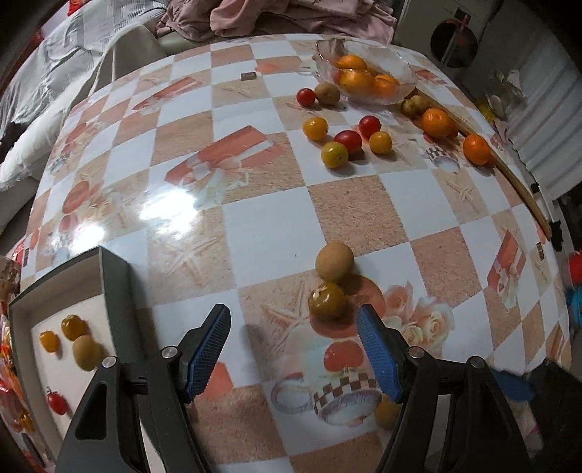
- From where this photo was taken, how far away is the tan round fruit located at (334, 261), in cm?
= 13.0
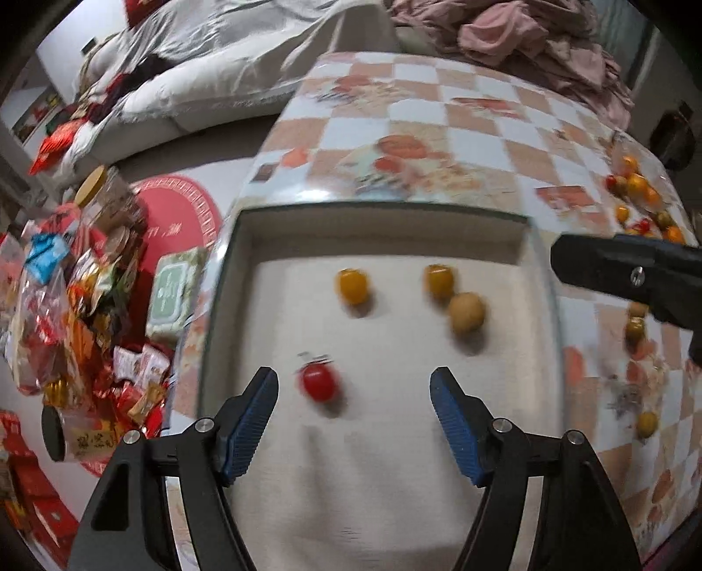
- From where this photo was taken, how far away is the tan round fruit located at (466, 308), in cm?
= 14.5
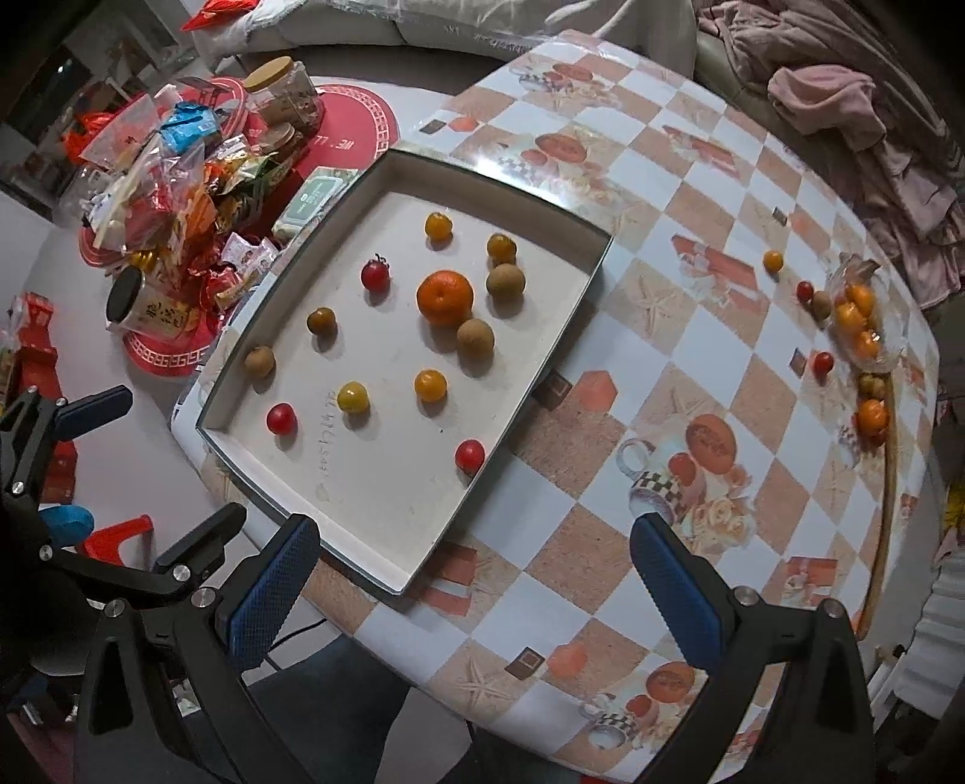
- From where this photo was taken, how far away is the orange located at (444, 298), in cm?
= 23.4
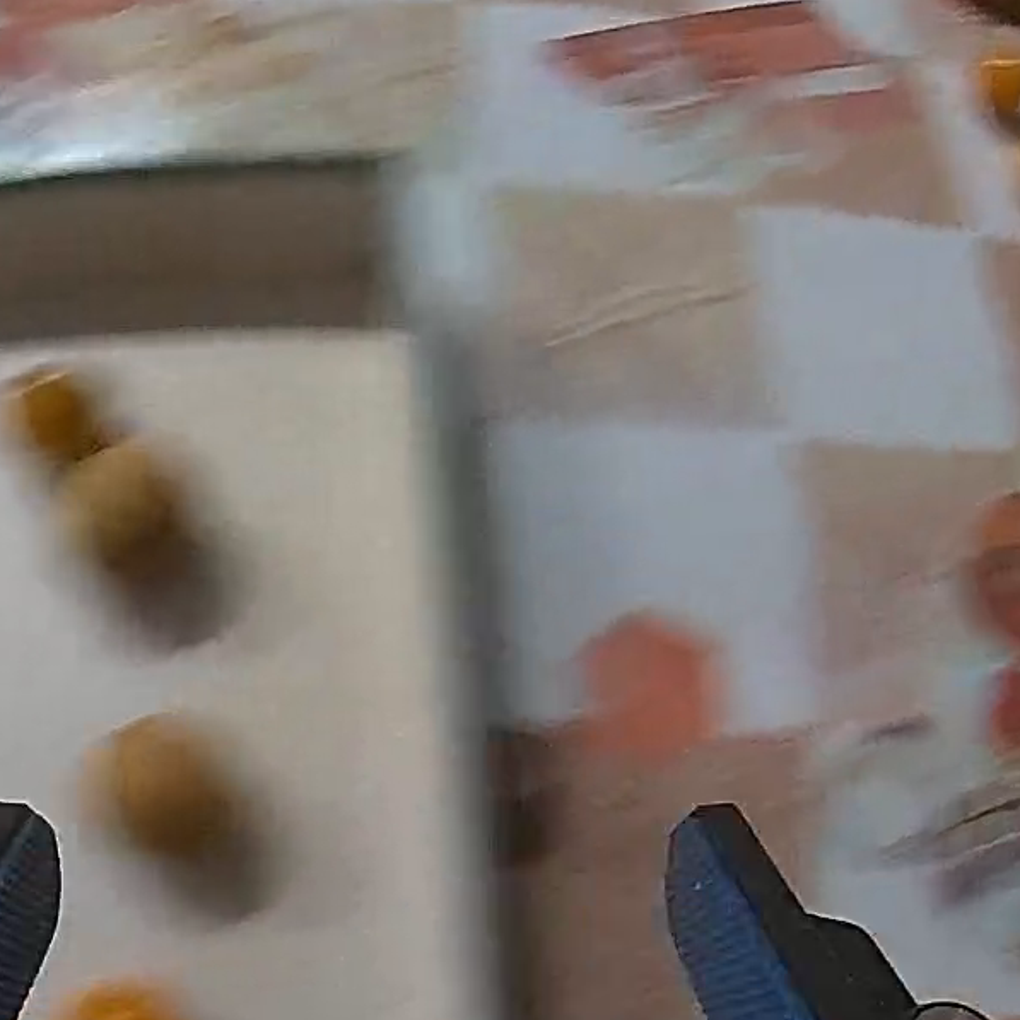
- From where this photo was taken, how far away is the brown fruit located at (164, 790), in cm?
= 16.5
